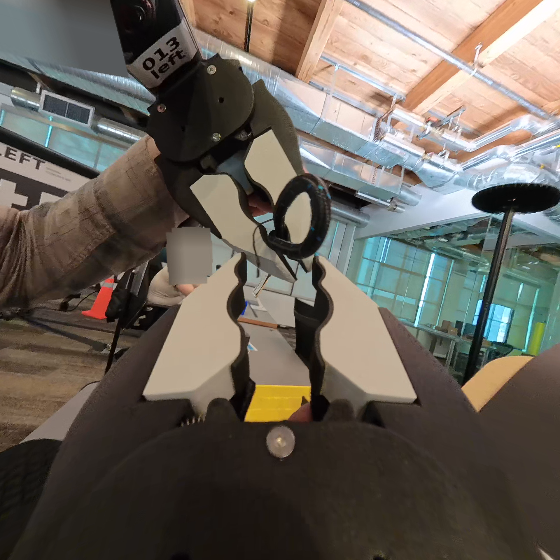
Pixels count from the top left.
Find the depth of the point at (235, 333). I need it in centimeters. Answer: about 8.0 cm
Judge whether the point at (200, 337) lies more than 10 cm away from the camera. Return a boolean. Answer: false
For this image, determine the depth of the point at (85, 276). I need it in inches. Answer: about 10.4 in
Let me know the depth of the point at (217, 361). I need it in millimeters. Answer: about 71 mm
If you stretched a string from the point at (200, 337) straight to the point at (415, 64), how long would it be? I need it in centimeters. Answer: about 338.9 cm
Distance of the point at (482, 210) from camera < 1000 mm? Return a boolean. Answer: false
